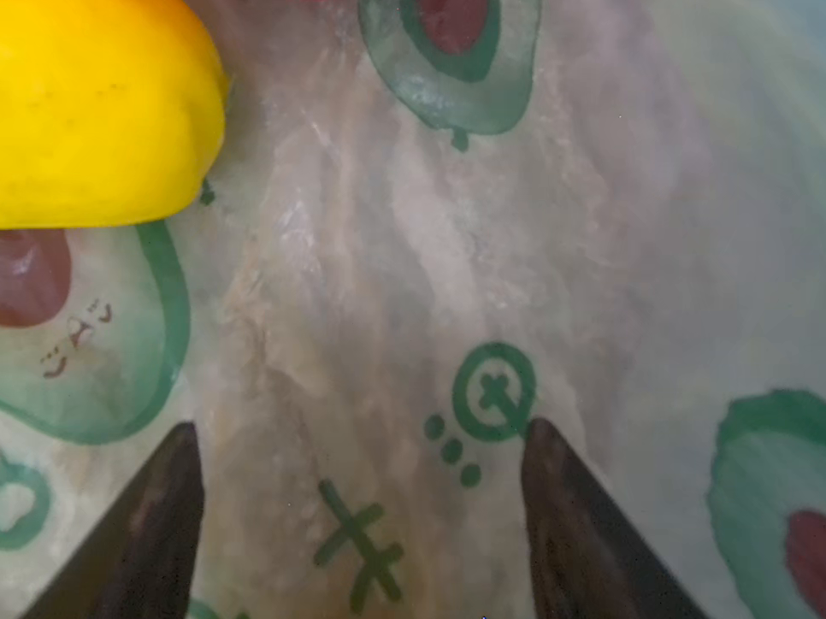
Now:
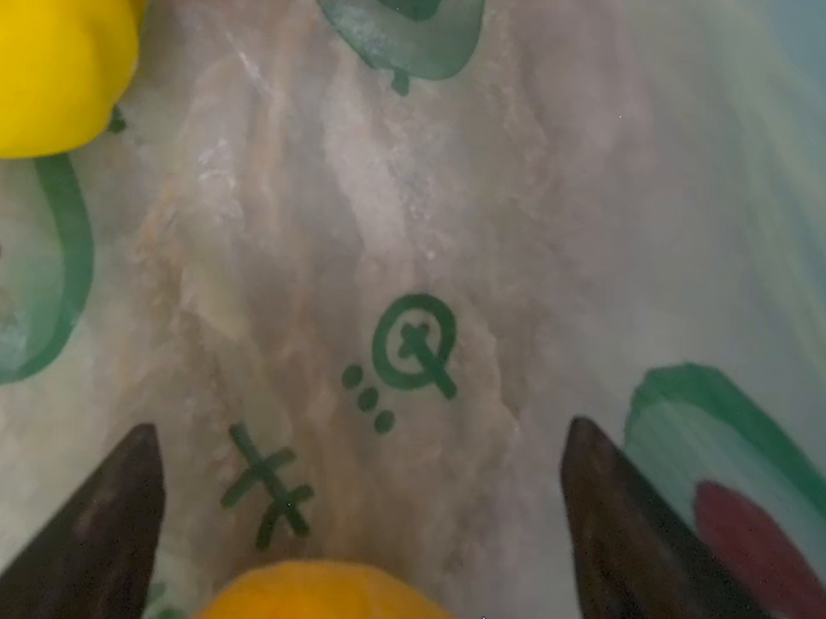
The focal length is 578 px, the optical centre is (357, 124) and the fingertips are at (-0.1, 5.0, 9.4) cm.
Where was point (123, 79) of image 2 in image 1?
[213, 149]
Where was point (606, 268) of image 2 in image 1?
[682, 308]
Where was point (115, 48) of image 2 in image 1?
[207, 123]
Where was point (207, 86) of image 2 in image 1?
[284, 155]
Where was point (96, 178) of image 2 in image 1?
[190, 245]
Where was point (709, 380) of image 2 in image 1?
[799, 403]
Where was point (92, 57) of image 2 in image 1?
[188, 131]
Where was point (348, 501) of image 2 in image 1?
[438, 561]
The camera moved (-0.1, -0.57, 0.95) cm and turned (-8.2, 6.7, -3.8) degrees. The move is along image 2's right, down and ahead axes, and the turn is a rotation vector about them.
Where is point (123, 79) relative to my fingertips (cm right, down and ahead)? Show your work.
Same point in image 1: (213, 149)
Lens distortion: small, but non-square pixels can throw off triangulation
Estimated depth: about 9.2 cm
Right of the camera = (x - centre x) * depth / focal length = (123 - 357) * 9.2 / 578 = -3.7 cm
Down from the camera = (y - centre y) * depth / focal length = (79 - 124) * 9.2 / 578 = -0.7 cm
From the fingertips = (right, down, depth) - fingertips = (-3.7, -0.7, 9.2) - (-0.1, 5.0, 9.4) = (-3.6, -5.7, -0.2) cm
Between the fingers? no
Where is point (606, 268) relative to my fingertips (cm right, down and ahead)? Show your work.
Same point in image 1: (682, 308)
Lens distortion: small
Without the rotation = (682, 308) rotated by (8.2, -6.7, 3.8) degrees = (580, 230)
Parallax in y = 230 - 268 = -38 px
Pixels from centre = 230 - 124 = 106 px
Depth = (focal length * move down - pixels from centre * move ahead) / parallax = (578 * (-0.57) - 106 * 0.95) / (-38) = (-329.46 - 100.7) / (-38) = -430.16 / (-38) = 11.3 cm
Right of the camera: about 4.9 cm
Down from the camera: about 2.6 cm
From the fingertips = (right, down, depth) - fingertips = (4.9, 2.6, 11.3) - (-0.1, 5.0, 9.4) = (5.0, -2.4, 1.9) cm
Between the fingers? no
